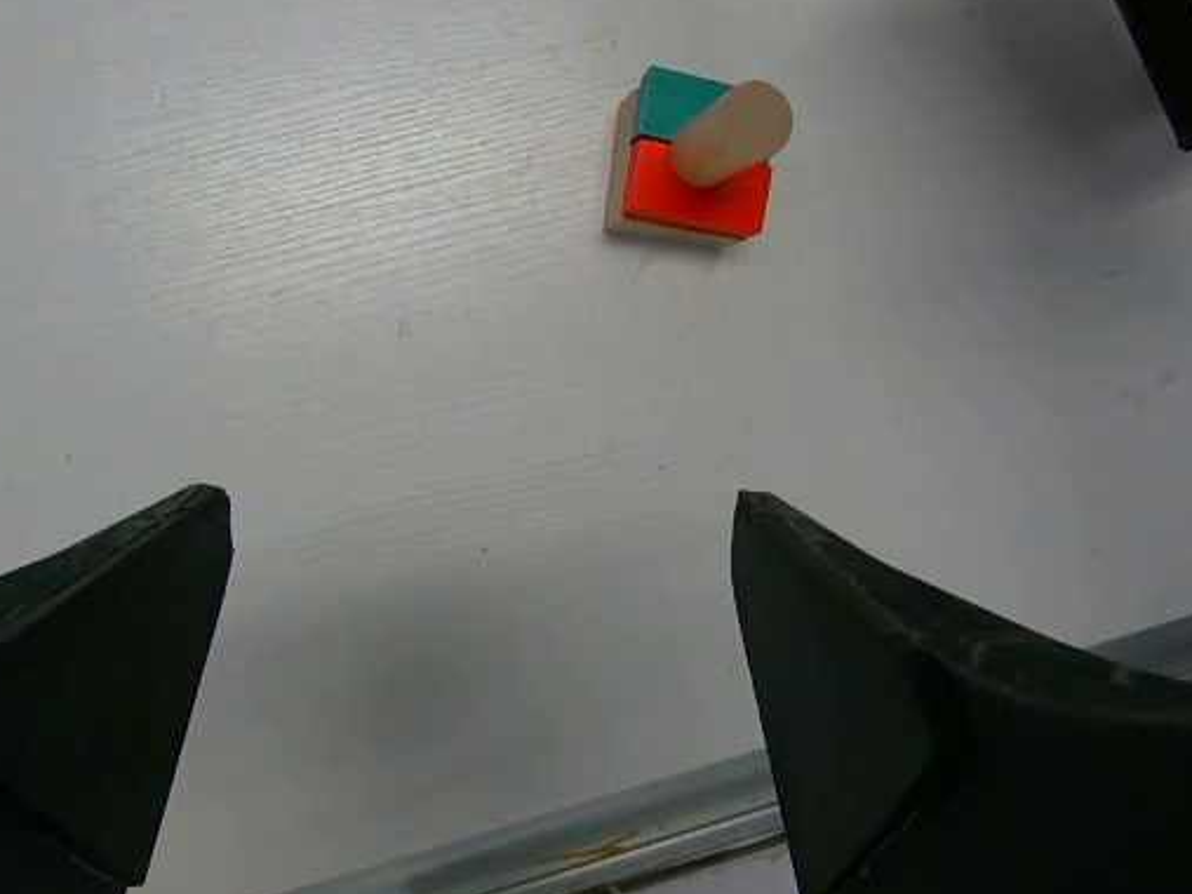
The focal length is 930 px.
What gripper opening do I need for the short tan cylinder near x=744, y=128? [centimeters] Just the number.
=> 2.2
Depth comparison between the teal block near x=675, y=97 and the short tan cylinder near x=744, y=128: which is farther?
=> teal block
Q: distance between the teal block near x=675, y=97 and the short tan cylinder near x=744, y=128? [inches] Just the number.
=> 2.1
